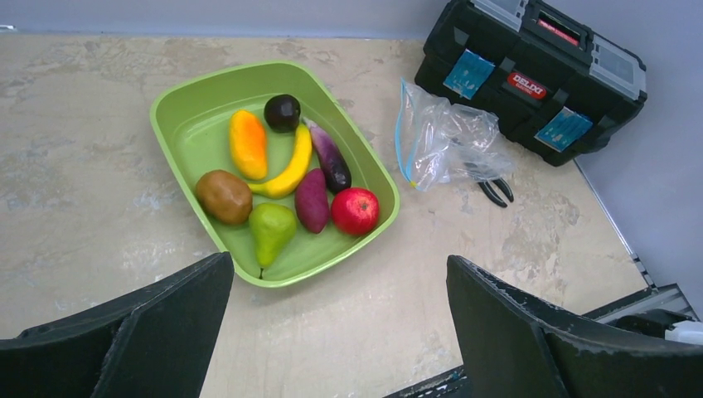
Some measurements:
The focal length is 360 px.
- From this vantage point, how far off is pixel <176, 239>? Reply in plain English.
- Its depth is about 517 mm.
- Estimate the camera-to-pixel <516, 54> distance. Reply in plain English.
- It's roughly 654 mm from the lens.
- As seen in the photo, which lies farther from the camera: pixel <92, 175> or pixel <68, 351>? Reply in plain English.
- Pixel <92, 175>, by depth.
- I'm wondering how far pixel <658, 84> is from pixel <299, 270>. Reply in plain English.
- 794 mm
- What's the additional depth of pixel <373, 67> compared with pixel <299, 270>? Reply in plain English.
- 248 mm more distance.
